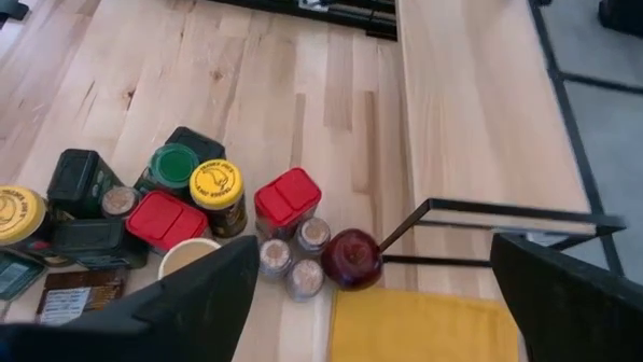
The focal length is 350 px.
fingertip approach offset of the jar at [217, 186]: 0.215 m.
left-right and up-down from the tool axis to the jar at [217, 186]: Left 0.131 m, down 0.056 m.
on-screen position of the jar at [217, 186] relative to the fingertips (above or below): Above.
